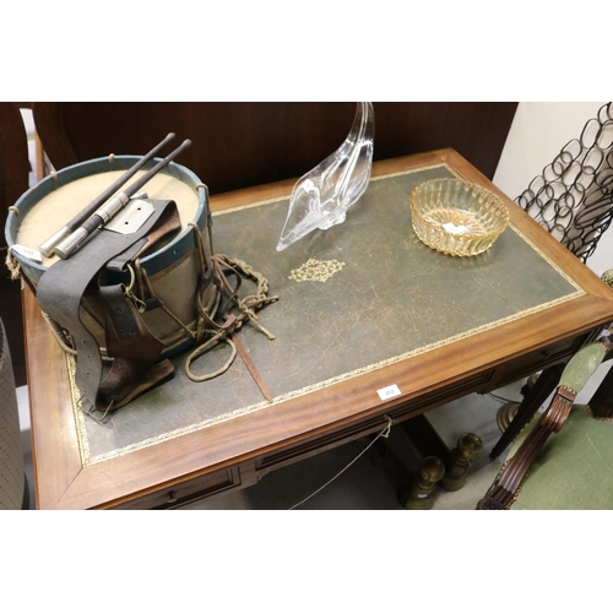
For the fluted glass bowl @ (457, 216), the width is twenty-three centimetres.
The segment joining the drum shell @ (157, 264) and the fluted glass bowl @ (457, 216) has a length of eighty-three centimetres.
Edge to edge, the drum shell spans thirty-four centimetres.
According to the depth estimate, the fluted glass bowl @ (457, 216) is two hundred three centimetres from the camera.
